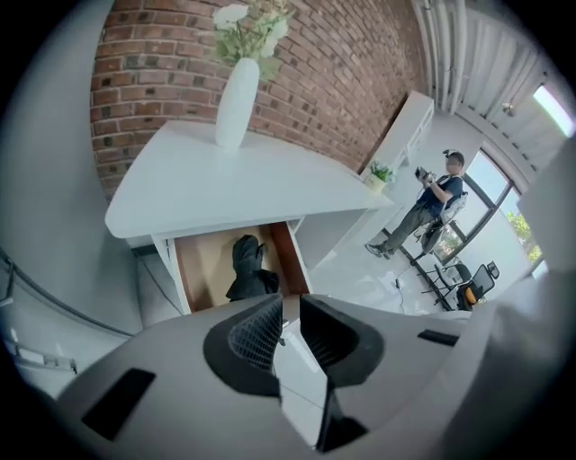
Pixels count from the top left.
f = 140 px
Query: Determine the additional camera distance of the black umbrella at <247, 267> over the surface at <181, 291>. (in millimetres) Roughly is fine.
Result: 79 millimeters
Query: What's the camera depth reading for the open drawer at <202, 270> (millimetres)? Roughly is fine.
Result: 300 millimeters
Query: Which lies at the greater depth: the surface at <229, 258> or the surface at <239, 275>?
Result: the surface at <229, 258>
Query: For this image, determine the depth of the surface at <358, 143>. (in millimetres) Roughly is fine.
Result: 1111 millimeters
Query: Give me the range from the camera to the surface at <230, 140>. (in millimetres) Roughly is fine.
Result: 268 millimeters
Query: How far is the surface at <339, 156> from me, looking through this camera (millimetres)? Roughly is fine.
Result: 1108 millimeters
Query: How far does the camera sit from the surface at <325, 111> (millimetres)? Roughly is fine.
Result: 699 millimeters
